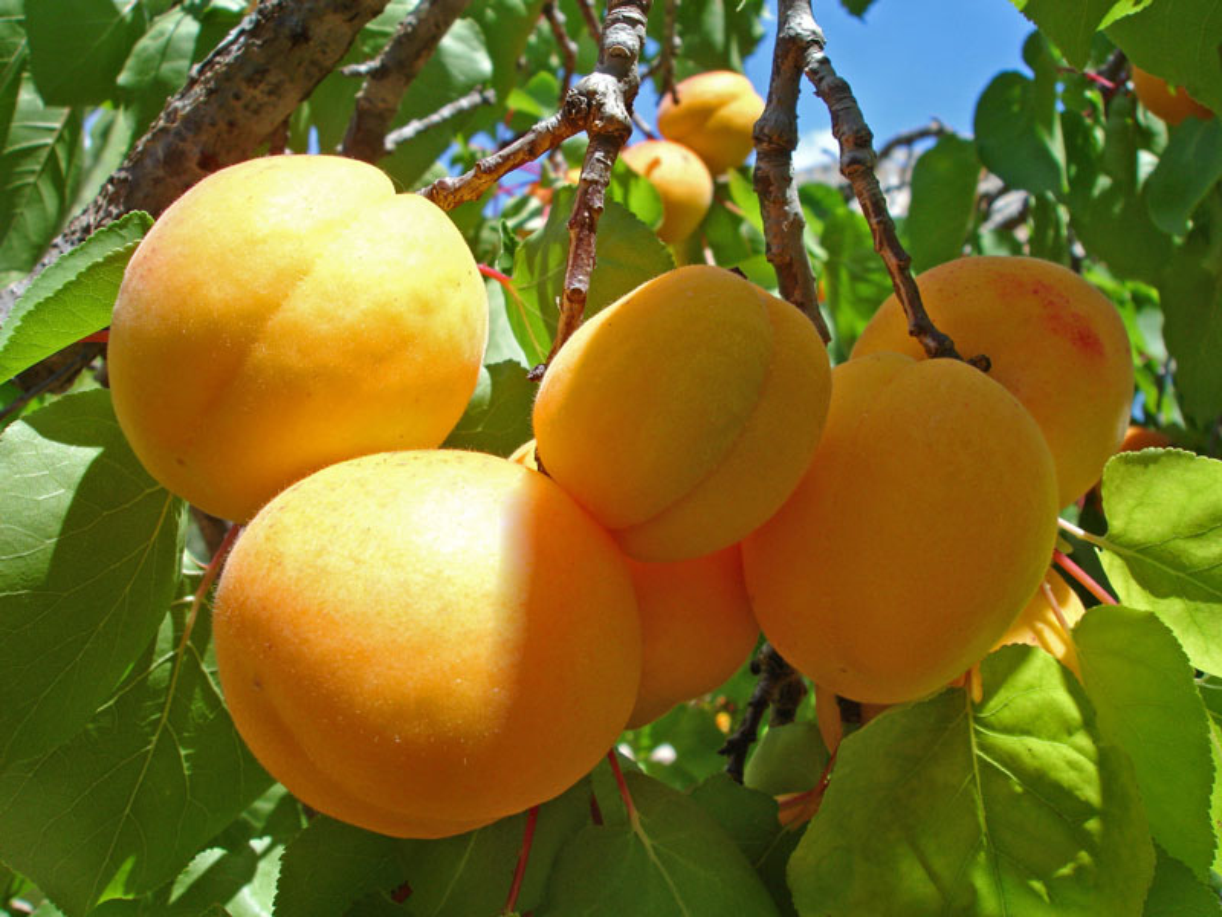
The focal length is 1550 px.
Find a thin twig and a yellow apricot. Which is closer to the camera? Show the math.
Thin twig: at (759, 705), depth ≈ 26.9 cm
Yellow apricot: at (425, 641), depth ≈ 17.6 cm
Comparison: 17.6 < 26.9
Answer: yellow apricot
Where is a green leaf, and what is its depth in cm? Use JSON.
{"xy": [1154, 722], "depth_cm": 21.3}
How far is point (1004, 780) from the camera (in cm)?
20.7
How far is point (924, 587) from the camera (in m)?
0.193
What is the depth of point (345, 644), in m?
0.177
